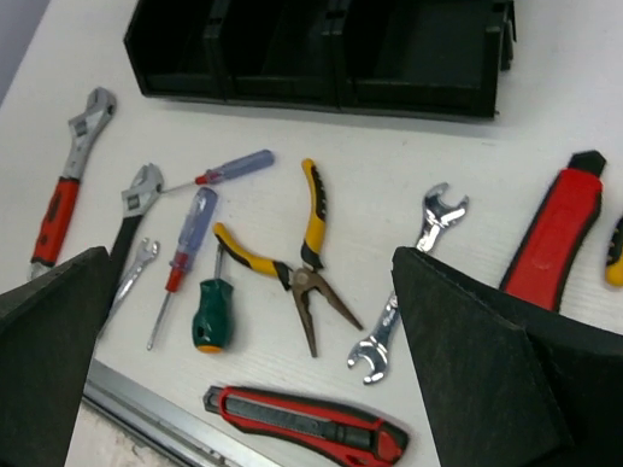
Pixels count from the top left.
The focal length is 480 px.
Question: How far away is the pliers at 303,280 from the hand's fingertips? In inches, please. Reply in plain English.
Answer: Measured at the fingertips, my distance to the pliers at 303,280 is 9.4 in.

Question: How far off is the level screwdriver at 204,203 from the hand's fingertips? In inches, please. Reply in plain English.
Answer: The separation between the fingertips and the level screwdriver at 204,203 measures 12.1 in.

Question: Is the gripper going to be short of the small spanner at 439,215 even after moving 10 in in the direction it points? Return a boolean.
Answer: False

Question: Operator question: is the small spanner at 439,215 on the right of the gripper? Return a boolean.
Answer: True

